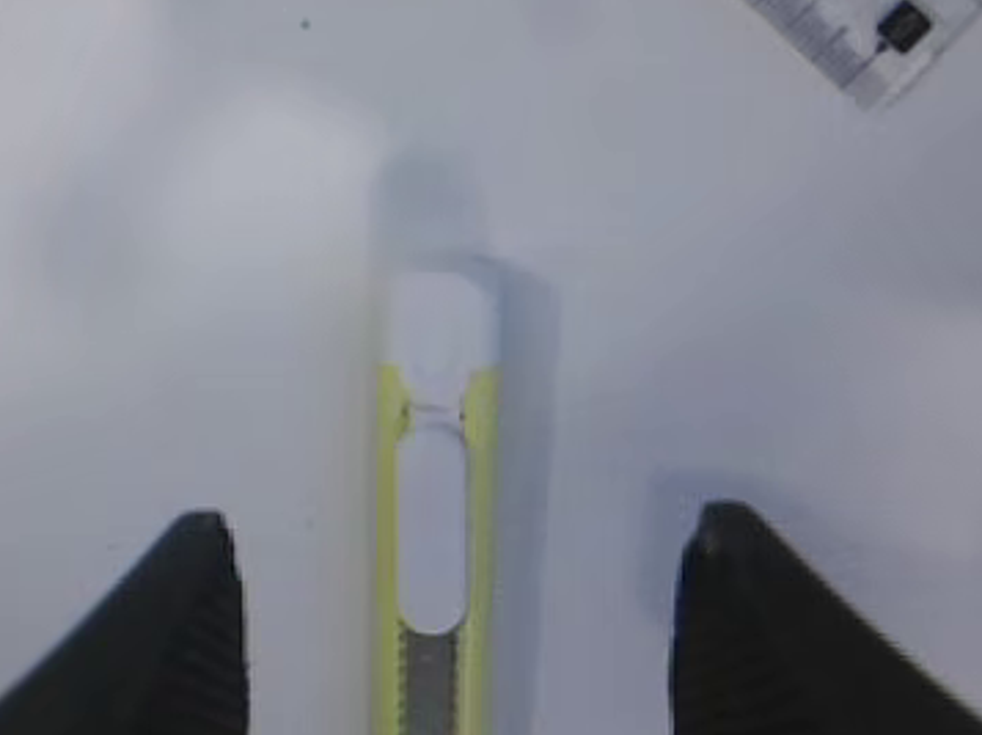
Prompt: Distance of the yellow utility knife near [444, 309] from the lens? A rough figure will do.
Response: 7 inches

